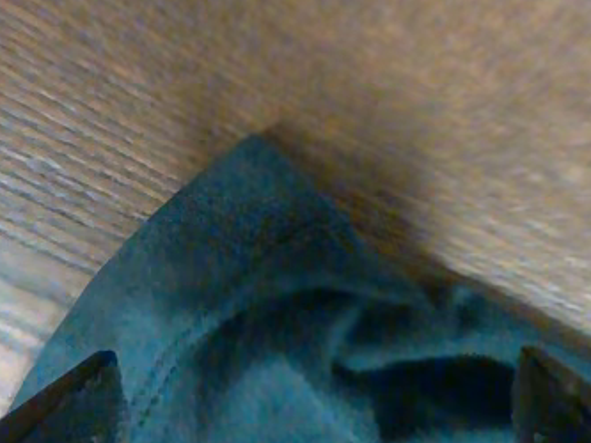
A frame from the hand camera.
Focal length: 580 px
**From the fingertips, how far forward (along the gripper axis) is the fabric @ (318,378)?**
Approx. 0.7 in.

